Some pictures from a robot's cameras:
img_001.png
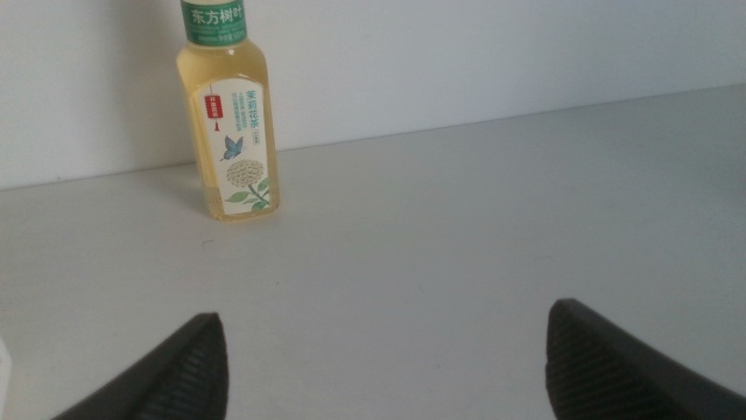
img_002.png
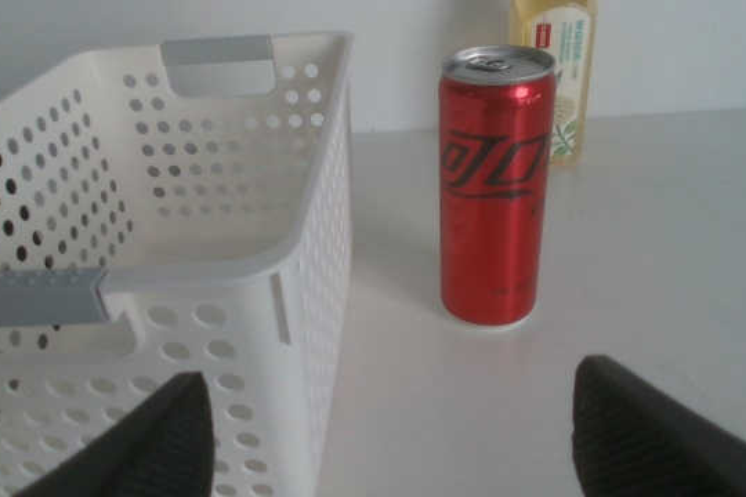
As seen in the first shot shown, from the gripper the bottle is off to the left.
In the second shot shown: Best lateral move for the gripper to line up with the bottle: right.
